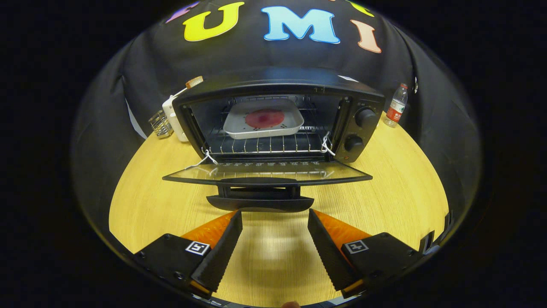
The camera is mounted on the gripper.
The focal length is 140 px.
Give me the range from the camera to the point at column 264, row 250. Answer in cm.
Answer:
14.4 cm.
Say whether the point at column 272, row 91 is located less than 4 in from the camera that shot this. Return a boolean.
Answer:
False
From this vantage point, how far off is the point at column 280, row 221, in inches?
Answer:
7.0 in.
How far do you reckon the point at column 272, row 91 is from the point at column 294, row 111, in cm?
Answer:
16.9 cm.
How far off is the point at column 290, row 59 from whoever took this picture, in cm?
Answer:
46.3 cm.
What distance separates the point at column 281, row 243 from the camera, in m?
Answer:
0.152 m.
